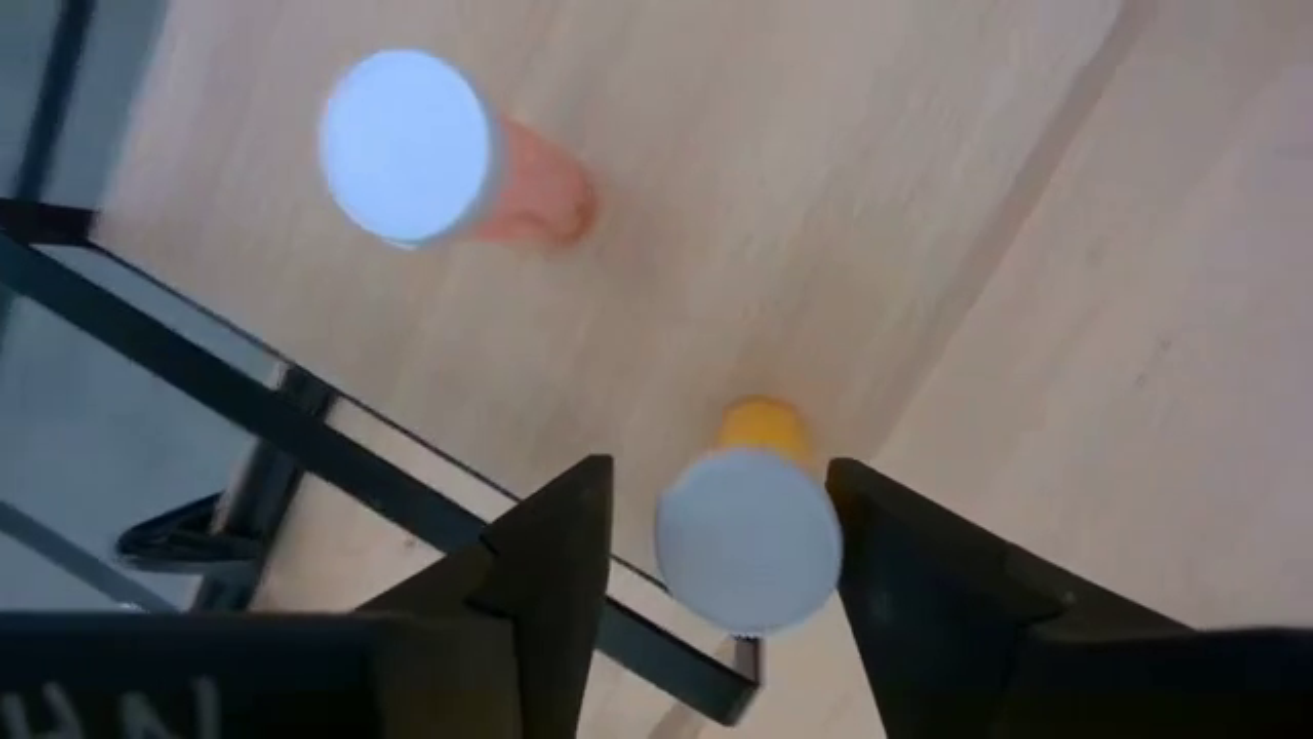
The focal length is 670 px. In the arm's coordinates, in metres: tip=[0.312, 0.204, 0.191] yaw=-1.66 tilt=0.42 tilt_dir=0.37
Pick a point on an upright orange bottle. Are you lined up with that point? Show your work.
Upright orange bottle: at (749, 528)
Where the gripper would land: (723, 492)
Gap right in the picture ≈ 0.007 m
Gap up in the picture ≈ 0.000 m
Picture right, in the arm's axes = (cos(yaw), sin(yaw)) = (cos(-1.66), sin(-1.66)) = (-0.089, -0.996)
Picture up, in the arm's axes = (-sin(yaw), cos(yaw)) = (0.996, -0.089)
Move = gap right × picture right + gap up × picture up = 0.007 × (-0.089, -0.996) + 0.000 × (0.996, -0.089) = (-0.001, -0.007) m
New position = tip + move = (0.312, 0.204) + (-0.001, -0.007) = (0.311, 0.197) m
Distance to move = √((-0.001)² + (-0.007)²) = 0.007 m
Lined up (within 0.02 m)? 0.007 < 0.02, so yes
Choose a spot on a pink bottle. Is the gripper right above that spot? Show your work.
Pink bottle: at (444, 159)
Where the gripper would land: (723, 492)
Gap right in the picture ≈ -0.035 m
Gap up in the picture ≈ 0.049 m
Picture right, in the arm's axes = (cos(yaw), sin(yaw)) = (cos(-1.66), sin(-1.66)) = (-0.089, -0.996)
Picture up, in the arm's axes = (-sin(yaw), cos(yaw)) = (0.996, -0.089)
Move = gap right × picture right + gap up × picture up = -0.035 × (-0.089, -0.996) + 0.049 × (0.996, -0.089) = (0.052, 0.030) m
New position = tip + move = (0.312, 0.204) + (0.052, 0.030) = (0.364, 0.234) m
Distance to move = √(0.052² + 0.030²) = 0.060 m
Lined up (within 0.02 m)? 0.060 ≥ 0.02, so no
